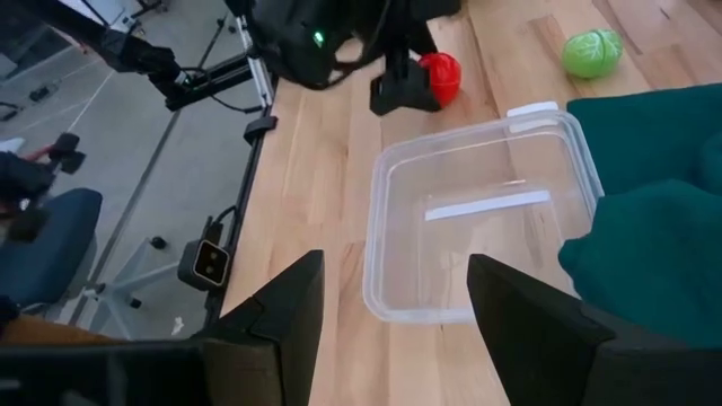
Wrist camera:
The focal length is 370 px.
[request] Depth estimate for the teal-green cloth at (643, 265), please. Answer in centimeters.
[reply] 18.3 centimeters
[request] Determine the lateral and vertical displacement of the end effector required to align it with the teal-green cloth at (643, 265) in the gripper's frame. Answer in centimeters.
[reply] 13.3 centimeters right; 3.6 centimeters down
